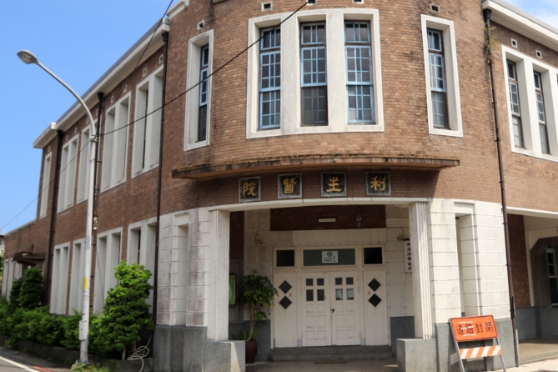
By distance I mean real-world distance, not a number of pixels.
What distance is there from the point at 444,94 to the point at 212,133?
5.84m

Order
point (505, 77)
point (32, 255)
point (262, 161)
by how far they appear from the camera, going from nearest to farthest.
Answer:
point (262, 161), point (505, 77), point (32, 255)

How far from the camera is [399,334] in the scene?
14.9 metres

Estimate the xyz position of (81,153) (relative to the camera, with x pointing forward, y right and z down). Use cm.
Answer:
(2472, -844, -144)

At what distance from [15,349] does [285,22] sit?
17.7 metres

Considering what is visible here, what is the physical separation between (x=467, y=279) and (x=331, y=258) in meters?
4.00

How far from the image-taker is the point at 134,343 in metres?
14.8

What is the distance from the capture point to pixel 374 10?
1304 cm

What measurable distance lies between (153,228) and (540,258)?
12.4 meters

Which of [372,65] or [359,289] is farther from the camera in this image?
[359,289]

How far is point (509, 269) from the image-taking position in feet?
44.0

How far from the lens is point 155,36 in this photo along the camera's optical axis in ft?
54.7

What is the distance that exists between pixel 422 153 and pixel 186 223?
6150 mm

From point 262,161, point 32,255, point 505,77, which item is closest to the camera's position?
point 262,161

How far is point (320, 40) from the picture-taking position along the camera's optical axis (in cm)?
1338

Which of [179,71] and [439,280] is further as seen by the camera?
[179,71]

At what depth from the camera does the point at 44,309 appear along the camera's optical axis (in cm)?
2285

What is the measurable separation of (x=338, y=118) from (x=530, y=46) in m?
7.68

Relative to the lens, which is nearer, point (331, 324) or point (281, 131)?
point (281, 131)

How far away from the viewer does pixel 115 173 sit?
780 inches

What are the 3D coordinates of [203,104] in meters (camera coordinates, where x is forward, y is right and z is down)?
(14.83, -1.96, -2.15)

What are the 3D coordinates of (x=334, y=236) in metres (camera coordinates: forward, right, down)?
(15.72, 1.56, 1.41)

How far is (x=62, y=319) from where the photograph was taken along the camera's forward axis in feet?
58.6
